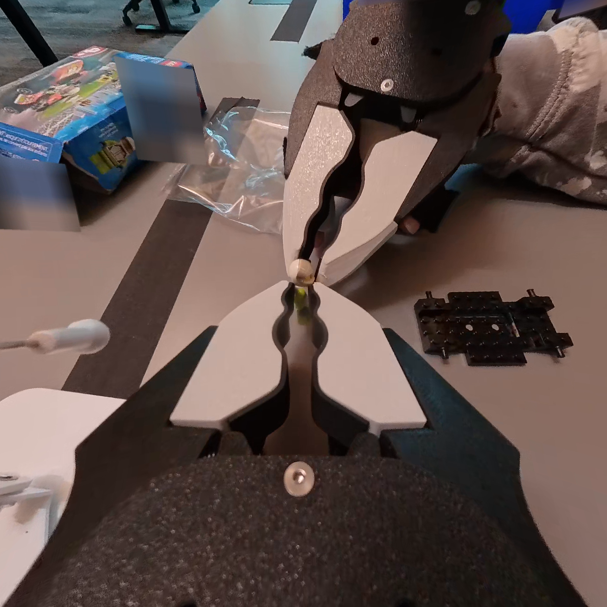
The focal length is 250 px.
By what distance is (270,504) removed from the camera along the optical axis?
45 millimetres

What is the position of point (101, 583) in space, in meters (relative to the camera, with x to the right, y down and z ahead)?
(-0.029, 0.041, 0.037)

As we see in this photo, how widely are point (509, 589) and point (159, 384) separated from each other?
0.264 feet

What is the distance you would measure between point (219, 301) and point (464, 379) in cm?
16.4

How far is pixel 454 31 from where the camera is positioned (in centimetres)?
11.2

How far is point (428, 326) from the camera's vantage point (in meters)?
0.16

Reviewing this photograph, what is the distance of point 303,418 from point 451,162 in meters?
0.15

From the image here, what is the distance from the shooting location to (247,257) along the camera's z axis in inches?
7.76

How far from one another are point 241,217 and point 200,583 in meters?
0.22

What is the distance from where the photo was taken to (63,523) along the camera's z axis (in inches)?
1.80

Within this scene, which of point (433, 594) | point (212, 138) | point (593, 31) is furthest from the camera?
point (212, 138)

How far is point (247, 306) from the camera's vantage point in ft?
0.34

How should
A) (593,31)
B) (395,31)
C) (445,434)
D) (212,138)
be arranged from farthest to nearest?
(212,138) > (593,31) > (395,31) > (445,434)

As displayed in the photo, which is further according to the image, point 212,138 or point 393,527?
point 212,138

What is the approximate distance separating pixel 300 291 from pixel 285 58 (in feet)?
1.35

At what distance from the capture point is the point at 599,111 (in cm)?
15.7

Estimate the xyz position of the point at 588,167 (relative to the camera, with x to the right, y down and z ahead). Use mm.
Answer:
(201, -96, 180)

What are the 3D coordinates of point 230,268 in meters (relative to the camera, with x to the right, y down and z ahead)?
(-0.055, -0.026, 0.193)

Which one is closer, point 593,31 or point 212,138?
point 593,31

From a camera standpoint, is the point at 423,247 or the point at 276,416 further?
the point at 423,247

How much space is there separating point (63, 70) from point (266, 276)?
30.4 cm

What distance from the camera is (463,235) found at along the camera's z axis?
198 millimetres

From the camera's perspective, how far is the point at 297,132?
0.457 feet
